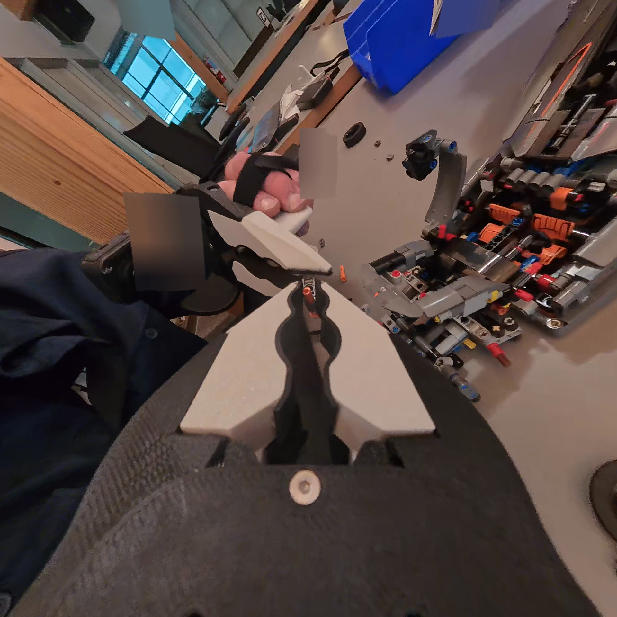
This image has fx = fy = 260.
Prompt: Now determine: the tyre @ (x=354, y=134) or the small orange pin @ (x=306, y=293), which is farther from the camera? Return JSON.
Response: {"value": "tyre"}

Prompt: What's the depth of the point at (x=357, y=244) in this frame? I need it in cm. Return JSON.
Response: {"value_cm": 34.1}

Prompt: Give me the range from the camera to the loose orange pin @ (x=342, y=273). I need it in cm. Return JSON.
Response: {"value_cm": 32.4}

